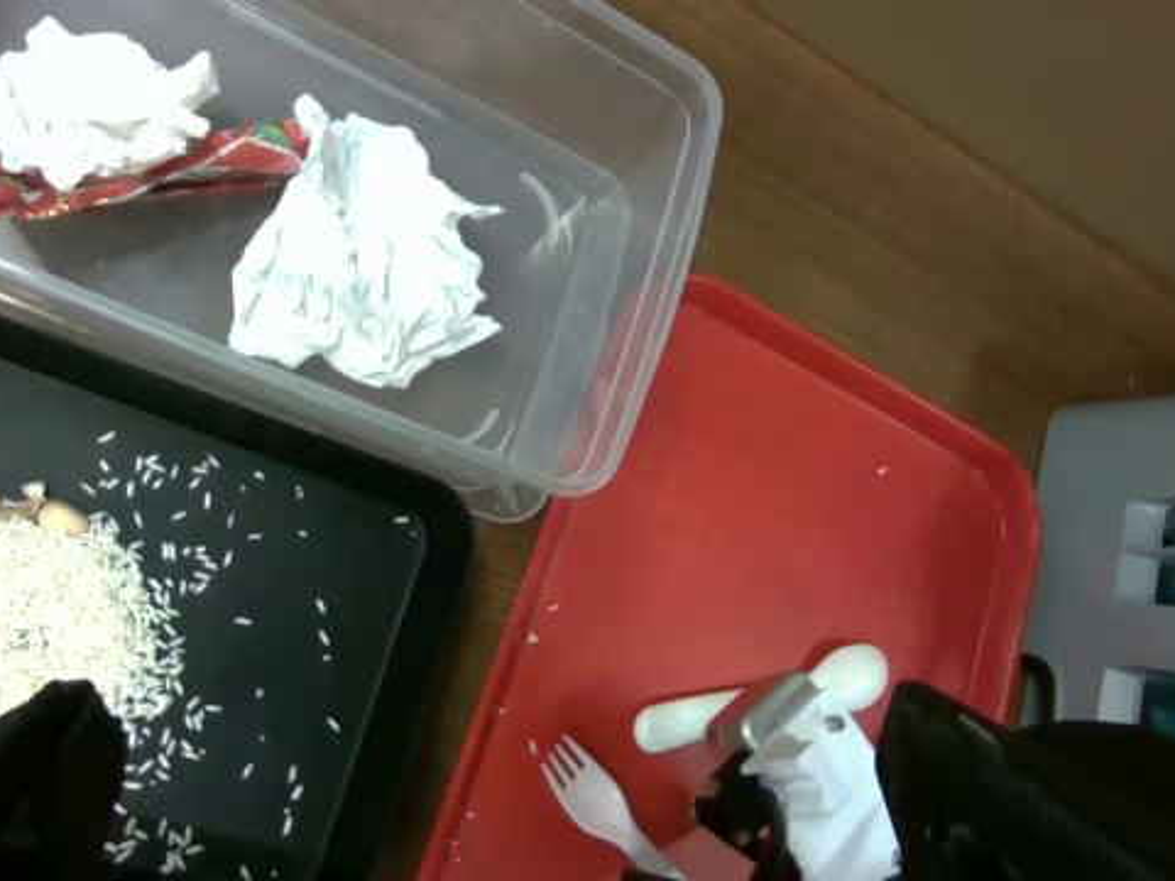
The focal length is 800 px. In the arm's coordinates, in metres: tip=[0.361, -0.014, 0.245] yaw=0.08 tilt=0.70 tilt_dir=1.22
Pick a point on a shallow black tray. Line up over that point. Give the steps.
Shallow black tray: at (365, 527)
Going straight down, the gripper lands at: (294, 616)
Error right in the image ≈ 0.028 m
Error up in the image ≈ 0.039 m
Image right, in the arm's axes = (cos(yaw), sin(yaw)) = (cos(0.08), sin(0.08)) = (0.997, 0.080)
Image up, in the arm's axes = (-sin(yaw), cos(yaw)) = (-0.080, 0.997)
Move = error right · image right + error up · image up = 0.028 · (0.997, 0.080) + 0.039 · (-0.080, 0.997) = (0.025, 0.041) m
New position = tip + move = (0.361, -0.014) + (0.025, 0.041) = (0.386, 0.027) m
Distance to move = √(0.025² + 0.041²) = 0.048 m
Lined up to begin with (within 0.02 m)? 0.048 ≥ 0.02, so no
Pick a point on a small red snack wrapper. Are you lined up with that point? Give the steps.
Small red snack wrapper: at (241, 160)
Going straight down, the gripper lands at: (294, 616)
Error right in the image ≈ -0.033 m
Error up in the image ≈ 0.184 m
Image right, in the arm's axes = (cos(yaw), sin(yaw)) = (cos(0.08), sin(0.08)) = (0.997, 0.080)
Image up, in the arm's axes = (-sin(yaw), cos(yaw)) = (-0.080, 0.997)
Move = error right · image right + error up · image up = -0.033 · (0.997, 0.080) + 0.184 · (-0.080, 0.997) = (-0.048, 0.181) m
New position = tip + move = (0.361, -0.014) + (-0.048, 0.181) = (0.313, 0.167) m
Distance to move = √((-0.048)² + 0.181²) = 0.187 m
Lined up (within 0.02 m)? 0.187 ≥ 0.02, so no
